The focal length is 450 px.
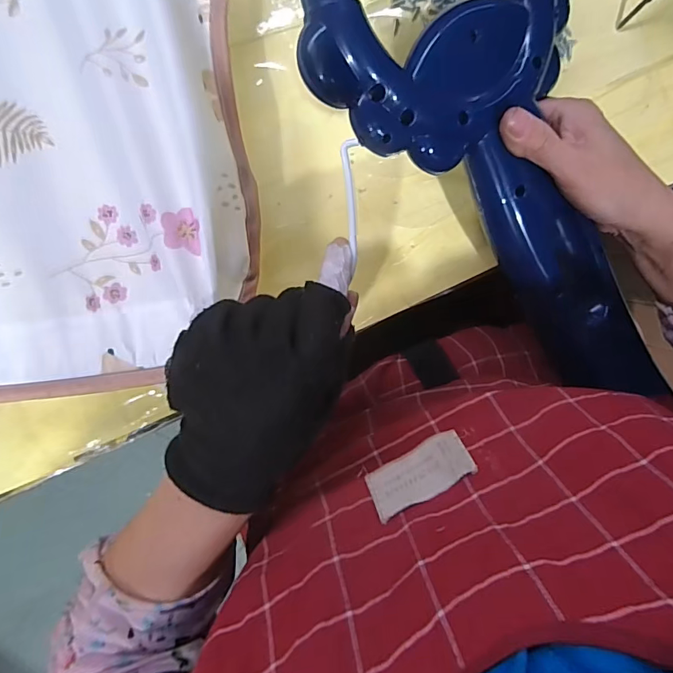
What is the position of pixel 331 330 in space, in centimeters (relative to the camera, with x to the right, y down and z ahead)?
(-0.1, -0.5, 22.5)

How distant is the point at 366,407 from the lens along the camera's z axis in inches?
14.79

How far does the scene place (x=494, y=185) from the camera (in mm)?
271

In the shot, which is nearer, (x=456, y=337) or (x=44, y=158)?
(x=44, y=158)

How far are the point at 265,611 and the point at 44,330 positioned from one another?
7.77 inches

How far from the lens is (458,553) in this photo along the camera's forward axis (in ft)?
0.756

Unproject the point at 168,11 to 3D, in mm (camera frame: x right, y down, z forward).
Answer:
(-95, -188, 250)

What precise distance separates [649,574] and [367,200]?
0.870 ft

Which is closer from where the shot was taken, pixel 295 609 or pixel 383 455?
pixel 295 609

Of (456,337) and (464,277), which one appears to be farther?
(456,337)

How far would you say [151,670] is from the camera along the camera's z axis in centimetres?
31.5

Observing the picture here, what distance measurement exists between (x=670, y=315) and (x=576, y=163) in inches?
5.88

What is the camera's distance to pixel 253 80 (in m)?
0.309

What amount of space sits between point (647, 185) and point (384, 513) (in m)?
0.257

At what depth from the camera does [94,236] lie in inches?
10.62

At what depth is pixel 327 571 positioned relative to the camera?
260mm

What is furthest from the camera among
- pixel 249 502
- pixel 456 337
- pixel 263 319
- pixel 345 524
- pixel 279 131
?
pixel 456 337

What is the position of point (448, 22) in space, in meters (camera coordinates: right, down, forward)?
(0.064, -0.179, 0.231)

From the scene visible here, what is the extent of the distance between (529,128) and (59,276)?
283 mm

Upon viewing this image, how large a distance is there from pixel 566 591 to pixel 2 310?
325 millimetres

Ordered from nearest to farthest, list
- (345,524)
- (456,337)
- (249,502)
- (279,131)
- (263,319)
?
1. (263,319)
2. (249,502)
3. (345,524)
4. (279,131)
5. (456,337)

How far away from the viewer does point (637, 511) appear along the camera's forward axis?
0.212 m

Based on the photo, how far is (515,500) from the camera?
0.249 meters
